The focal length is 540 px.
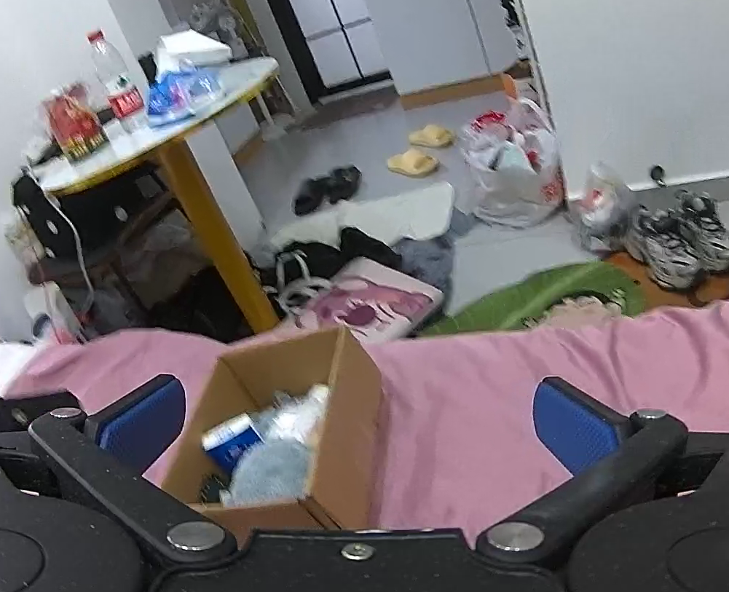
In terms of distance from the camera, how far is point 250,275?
1281mm

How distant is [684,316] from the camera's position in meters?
0.463

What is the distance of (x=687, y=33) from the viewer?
1.013 meters

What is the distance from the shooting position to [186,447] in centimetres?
47.1

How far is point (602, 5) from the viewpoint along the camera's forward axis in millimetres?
1047

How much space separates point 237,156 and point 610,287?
7.213 ft

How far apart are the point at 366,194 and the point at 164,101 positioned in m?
1.202

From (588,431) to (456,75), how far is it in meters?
2.571

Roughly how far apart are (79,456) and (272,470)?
0.362 m

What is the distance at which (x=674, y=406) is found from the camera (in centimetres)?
40.2

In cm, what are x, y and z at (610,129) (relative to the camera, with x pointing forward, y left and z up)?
(124.7, -63.5, 41.6)

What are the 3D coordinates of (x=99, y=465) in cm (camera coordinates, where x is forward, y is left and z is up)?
(7.2, 4.0, -2.6)

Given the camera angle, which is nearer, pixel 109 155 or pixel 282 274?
pixel 109 155

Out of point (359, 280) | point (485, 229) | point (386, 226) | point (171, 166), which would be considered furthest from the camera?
point (386, 226)

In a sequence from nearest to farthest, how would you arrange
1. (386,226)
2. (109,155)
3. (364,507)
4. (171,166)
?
(364,507)
(109,155)
(171,166)
(386,226)

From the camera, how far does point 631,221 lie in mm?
1195

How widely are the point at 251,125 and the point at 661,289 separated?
2.466m

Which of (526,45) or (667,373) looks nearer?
(667,373)

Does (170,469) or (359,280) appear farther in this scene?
(359,280)

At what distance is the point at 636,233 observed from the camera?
1.162 meters

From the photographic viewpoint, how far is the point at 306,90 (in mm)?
3151

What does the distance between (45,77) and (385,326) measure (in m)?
1.324

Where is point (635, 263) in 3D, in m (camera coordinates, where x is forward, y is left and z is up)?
(1.194, -0.652, 0.069)
